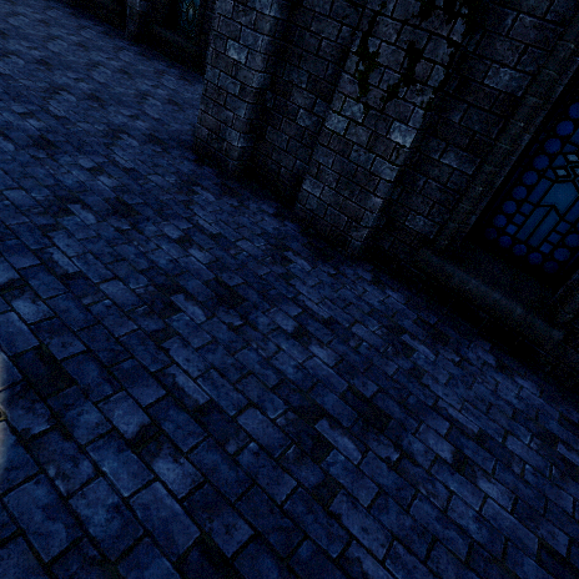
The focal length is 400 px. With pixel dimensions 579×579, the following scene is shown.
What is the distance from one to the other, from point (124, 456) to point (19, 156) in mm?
3579

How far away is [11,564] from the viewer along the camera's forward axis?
5.34 feet

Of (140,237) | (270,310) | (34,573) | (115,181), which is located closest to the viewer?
(34,573)

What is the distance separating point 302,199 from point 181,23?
791 cm

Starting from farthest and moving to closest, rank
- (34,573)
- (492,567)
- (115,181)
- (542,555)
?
1. (115,181)
2. (542,555)
3. (492,567)
4. (34,573)

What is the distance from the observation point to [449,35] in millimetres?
3452

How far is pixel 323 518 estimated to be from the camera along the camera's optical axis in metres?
2.19

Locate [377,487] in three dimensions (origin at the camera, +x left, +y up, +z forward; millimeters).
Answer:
(-538, -1211, 2444)

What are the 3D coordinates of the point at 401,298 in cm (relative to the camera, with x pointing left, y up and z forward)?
(-121, -10, 434)

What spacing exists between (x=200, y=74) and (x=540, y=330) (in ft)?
30.6

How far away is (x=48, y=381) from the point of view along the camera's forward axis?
230 centimetres

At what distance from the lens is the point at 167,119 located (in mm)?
6495

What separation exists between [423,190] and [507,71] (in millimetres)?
1233

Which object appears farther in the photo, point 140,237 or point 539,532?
point 140,237

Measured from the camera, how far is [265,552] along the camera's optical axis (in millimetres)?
1963

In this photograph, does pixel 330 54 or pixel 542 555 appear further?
pixel 330 54

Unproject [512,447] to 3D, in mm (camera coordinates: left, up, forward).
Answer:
(-1726, -1223, 3093)

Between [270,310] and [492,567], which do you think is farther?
[270,310]

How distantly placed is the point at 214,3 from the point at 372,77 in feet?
22.8

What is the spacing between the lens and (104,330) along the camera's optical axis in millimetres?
2717

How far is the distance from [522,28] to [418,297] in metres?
2.60

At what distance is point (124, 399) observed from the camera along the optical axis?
2.36 meters

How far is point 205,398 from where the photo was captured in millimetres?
2547
